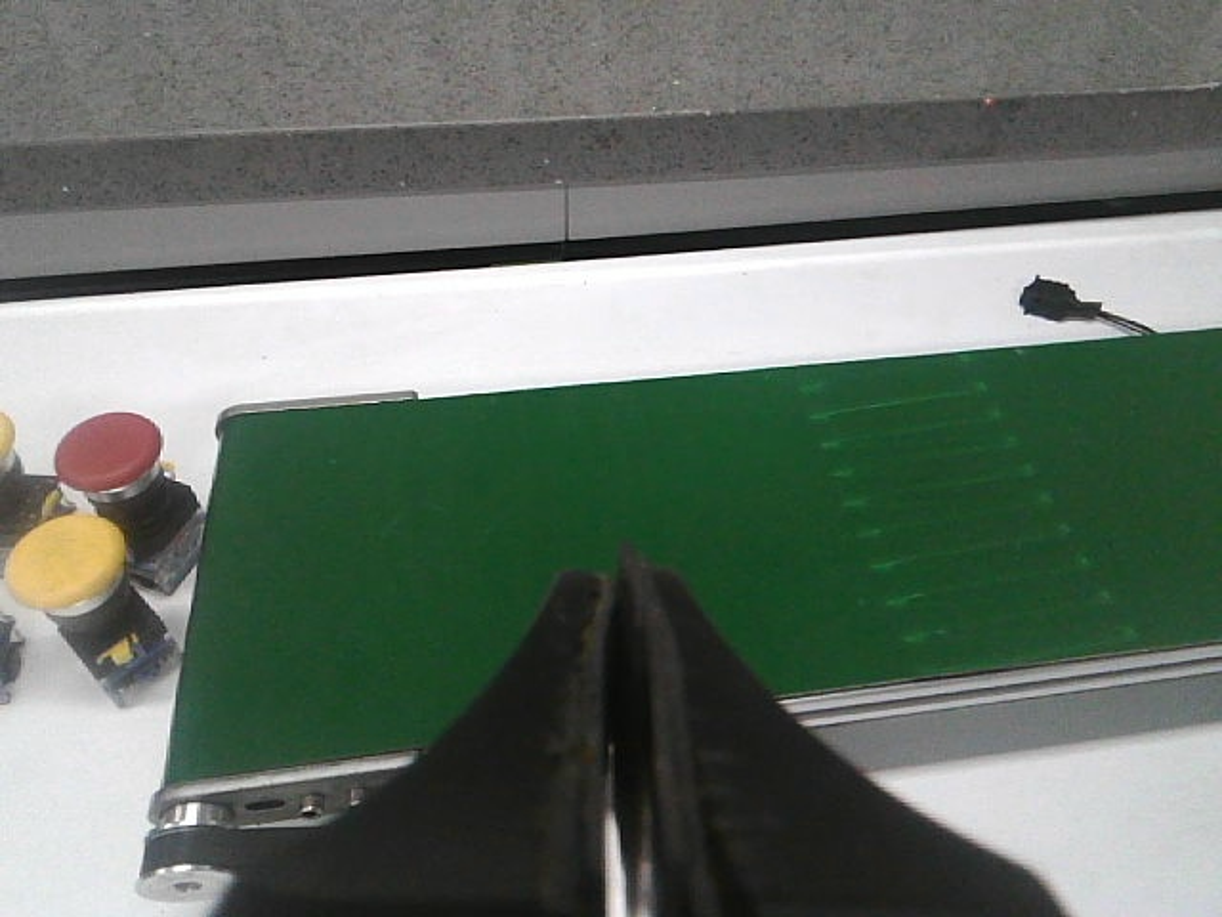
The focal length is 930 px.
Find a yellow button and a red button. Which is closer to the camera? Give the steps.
Yellow button: at (65, 564), depth ~ 32.4 cm
Red button: at (107, 449), depth ~ 35.9 cm
Comparison: 32.4 < 35.9
Closer: yellow button
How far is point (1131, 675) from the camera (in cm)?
32.5
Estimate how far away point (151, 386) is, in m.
0.482
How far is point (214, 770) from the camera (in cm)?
28.4
